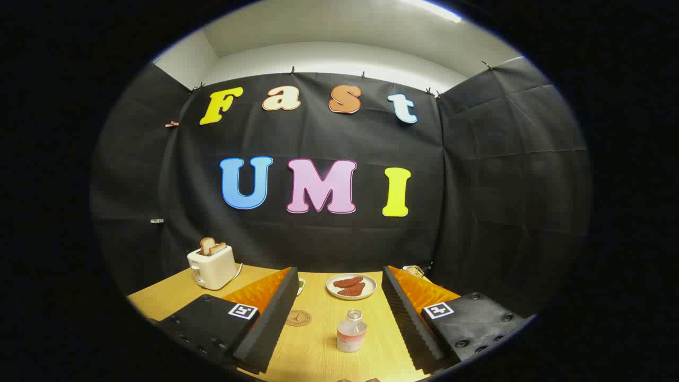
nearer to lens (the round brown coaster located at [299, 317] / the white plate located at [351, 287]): The round brown coaster
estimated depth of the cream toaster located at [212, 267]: 44.6cm
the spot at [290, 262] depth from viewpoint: 83.1cm
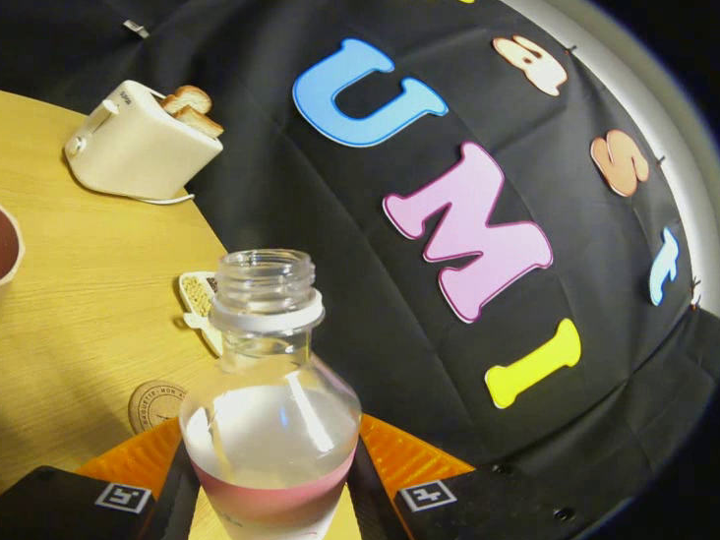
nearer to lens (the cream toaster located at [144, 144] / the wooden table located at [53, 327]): The wooden table
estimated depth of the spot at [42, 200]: 23.7cm
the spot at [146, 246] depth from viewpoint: 38.8cm
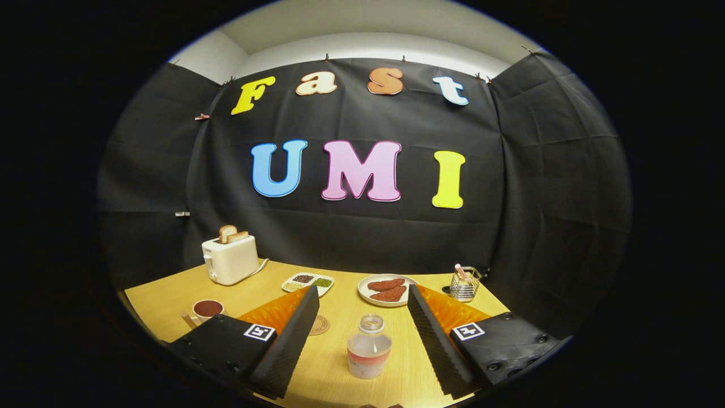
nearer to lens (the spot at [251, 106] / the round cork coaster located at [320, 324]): The round cork coaster located at [320, 324]
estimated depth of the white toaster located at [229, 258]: 46.8cm
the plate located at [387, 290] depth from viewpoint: 55.6cm
